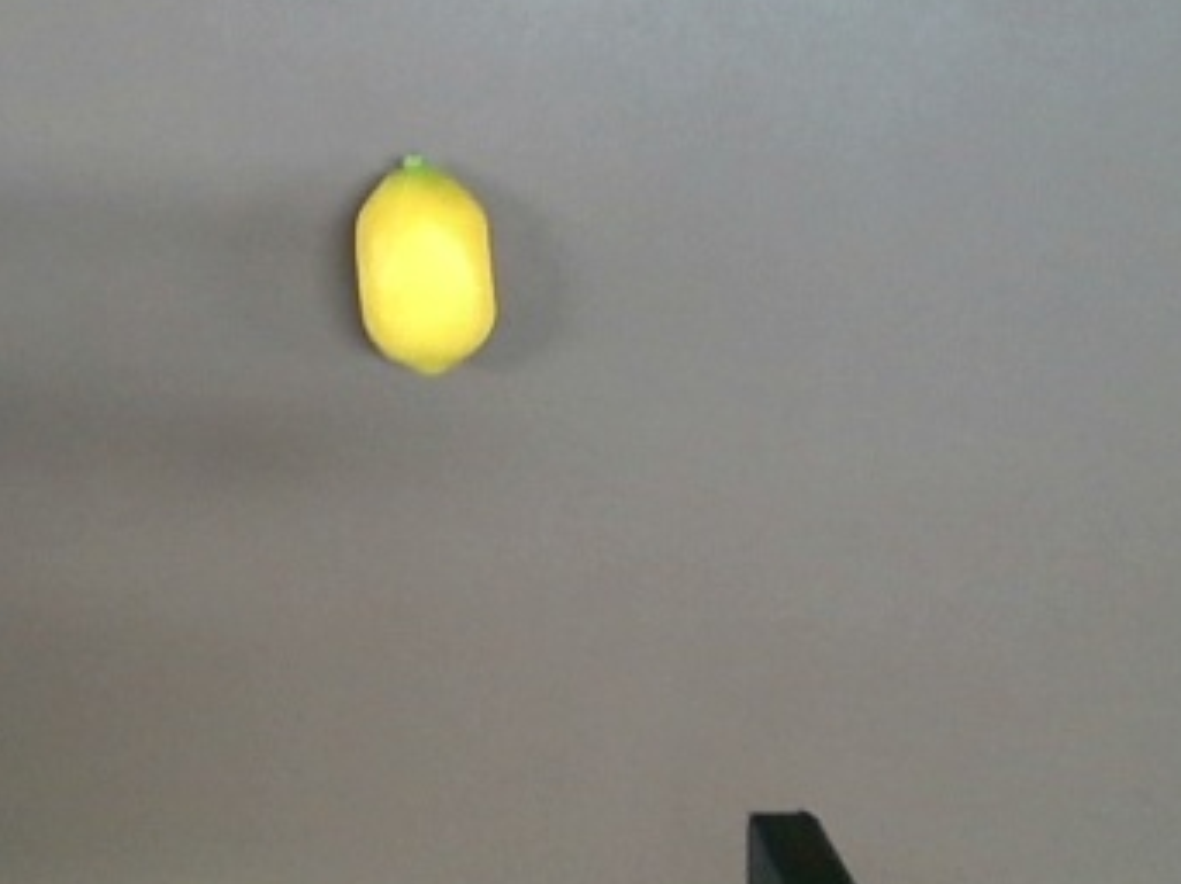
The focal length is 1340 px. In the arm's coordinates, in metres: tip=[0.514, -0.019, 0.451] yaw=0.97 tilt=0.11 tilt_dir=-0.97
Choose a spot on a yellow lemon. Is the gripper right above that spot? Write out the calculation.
Yellow lemon: at (419, 229)
Where the gripper would land: (448, 286)
Gap right in the image ≈ -0.012 m
Gap up in the image ≈ 0.022 m
Image right, in the arm's axes = (cos(yaw), sin(yaw)) = (cos(0.97), sin(0.97)) = (0.565, 0.825)
Image up, in the arm's axes = (-sin(yaw), cos(yaw)) = (-0.825, 0.565)
Move = gap right · image right + gap up · image up = -0.012 · (0.565, 0.825) + 0.022 · (-0.825, 0.565) = (-0.025, 0.003) m
Goal = tip + move = (0.514, -0.019) + (-0.025, 0.003) = (0.489, -0.016) m
Length of the move = √((-0.025)² + 0.003²) = 0.025 m
Lined up (within 0.02 m)? 0.025 ≥ 0.02, so no
